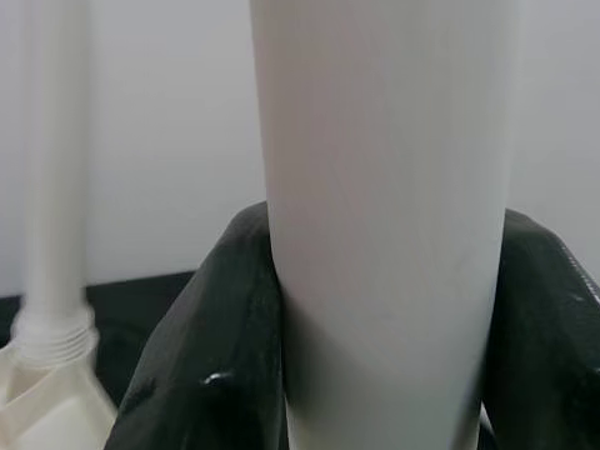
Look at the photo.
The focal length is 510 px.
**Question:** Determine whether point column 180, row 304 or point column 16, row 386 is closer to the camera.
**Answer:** point column 180, row 304

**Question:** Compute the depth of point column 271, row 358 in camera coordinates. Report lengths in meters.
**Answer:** 0.062

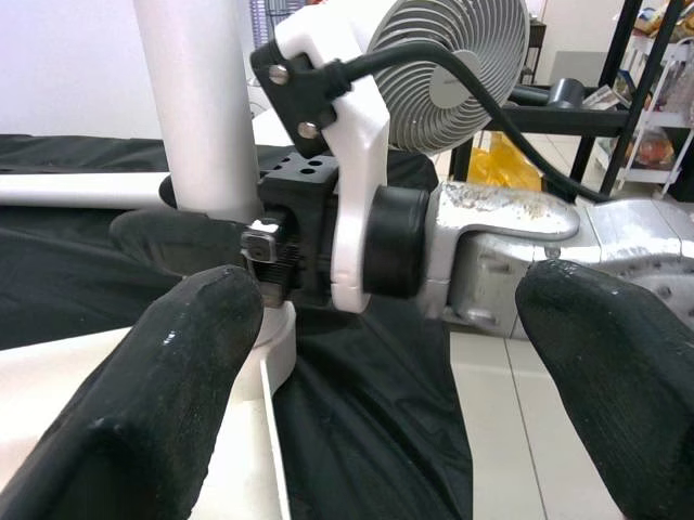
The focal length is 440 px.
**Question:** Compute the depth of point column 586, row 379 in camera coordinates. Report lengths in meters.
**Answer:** 0.079

